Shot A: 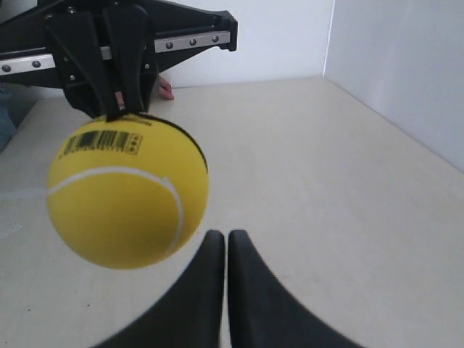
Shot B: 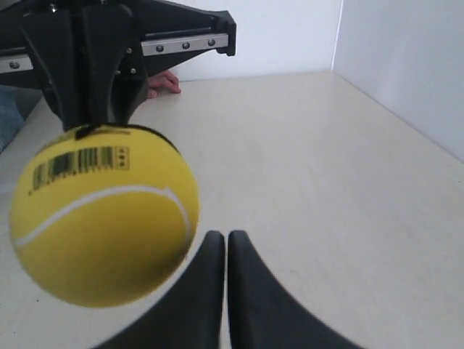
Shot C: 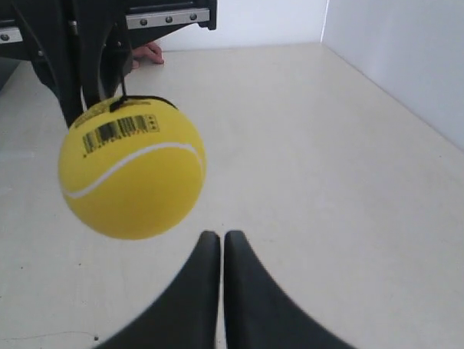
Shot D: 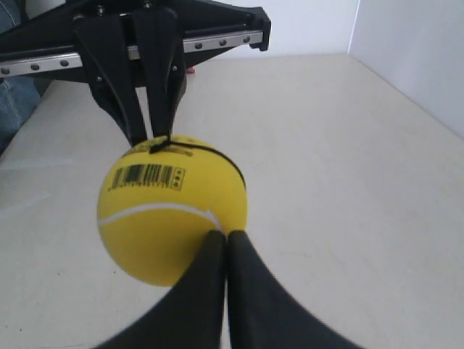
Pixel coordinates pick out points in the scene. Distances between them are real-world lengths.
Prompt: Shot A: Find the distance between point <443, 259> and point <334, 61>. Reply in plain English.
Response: About 0.612 m, straight-line.

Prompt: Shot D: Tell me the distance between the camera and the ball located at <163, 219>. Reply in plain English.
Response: 0.110 m or so.

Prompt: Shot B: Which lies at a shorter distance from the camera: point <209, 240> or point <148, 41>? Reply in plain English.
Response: Point <209, 240> is closer.

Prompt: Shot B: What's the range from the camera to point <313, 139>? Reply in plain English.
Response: Estimated at 0.603 m.

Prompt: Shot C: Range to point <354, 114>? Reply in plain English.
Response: The camera is 0.628 m from point <354, 114>.

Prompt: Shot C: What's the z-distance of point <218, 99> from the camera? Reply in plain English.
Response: Somewhere near 0.667 m.

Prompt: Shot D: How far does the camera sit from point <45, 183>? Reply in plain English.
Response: That's 0.460 m.

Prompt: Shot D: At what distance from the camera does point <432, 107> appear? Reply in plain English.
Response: Estimated at 0.631 m.

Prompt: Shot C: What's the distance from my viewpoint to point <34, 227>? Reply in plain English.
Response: Roughly 0.397 m from the viewpoint.

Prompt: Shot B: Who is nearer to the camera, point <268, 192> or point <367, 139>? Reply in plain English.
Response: That would be point <268, 192>.

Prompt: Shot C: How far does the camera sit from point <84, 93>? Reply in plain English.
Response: Depth: 0.178 m.

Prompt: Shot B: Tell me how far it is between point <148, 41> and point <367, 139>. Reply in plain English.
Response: Around 0.494 m, point to point.

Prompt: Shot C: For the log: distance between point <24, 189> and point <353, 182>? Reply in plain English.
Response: About 0.395 m.

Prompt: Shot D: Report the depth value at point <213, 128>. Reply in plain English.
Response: I'd say 0.588 m.

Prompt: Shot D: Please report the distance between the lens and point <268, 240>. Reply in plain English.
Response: Close to 0.377 m.

